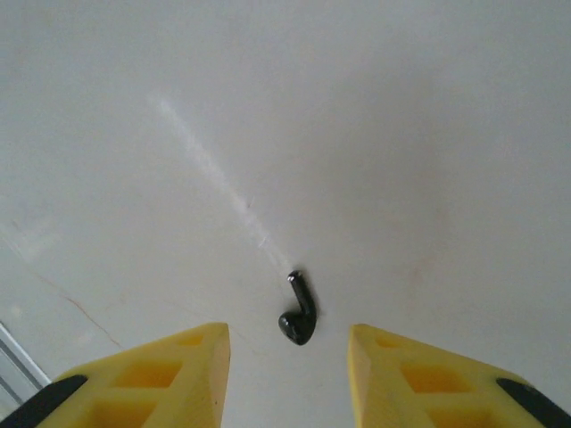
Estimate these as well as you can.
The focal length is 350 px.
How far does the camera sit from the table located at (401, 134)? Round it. 0.12 m
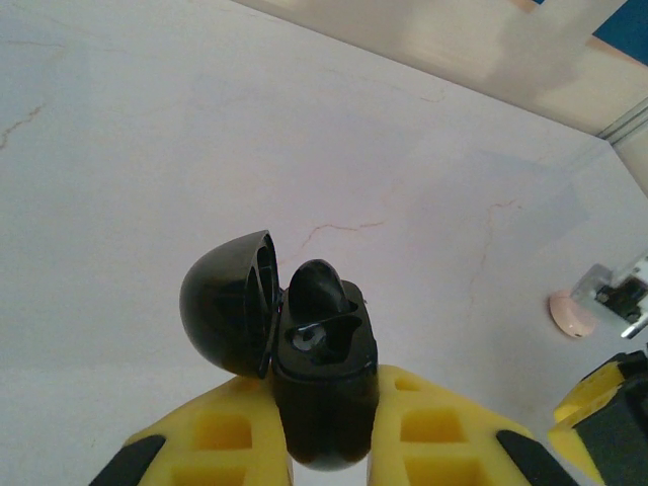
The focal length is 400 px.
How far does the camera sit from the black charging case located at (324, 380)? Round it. 0.07 m
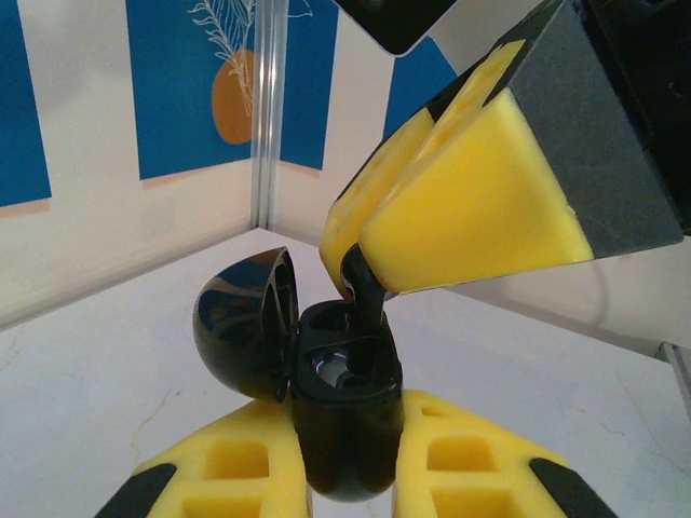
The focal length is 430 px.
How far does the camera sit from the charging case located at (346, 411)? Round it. 0.07 m
